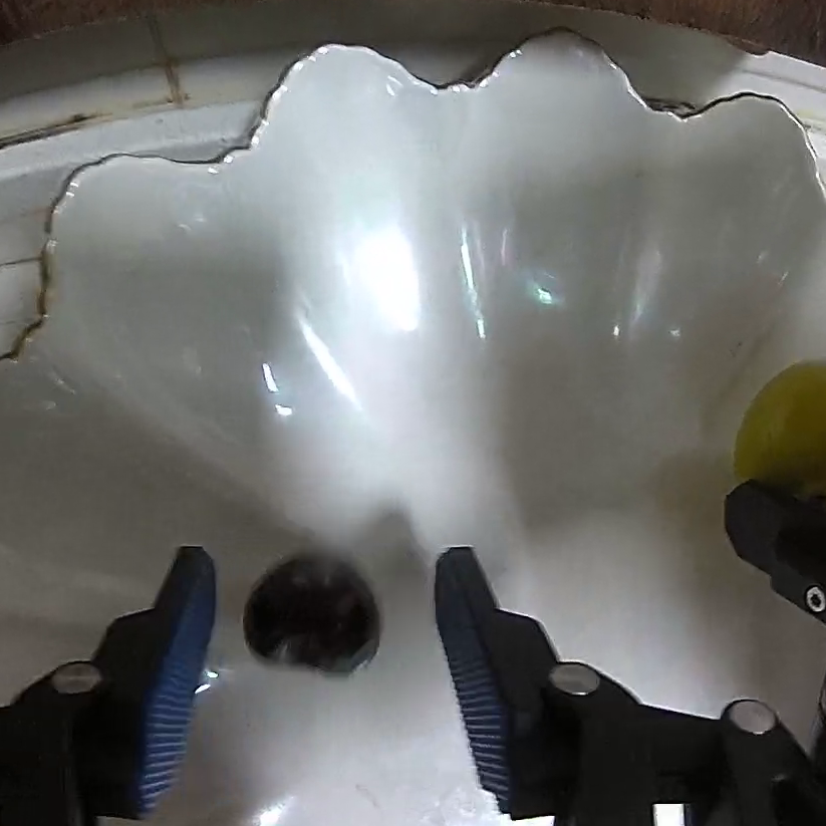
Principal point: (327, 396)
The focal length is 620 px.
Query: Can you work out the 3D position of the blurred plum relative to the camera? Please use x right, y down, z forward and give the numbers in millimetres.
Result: [-2, 47, 130]
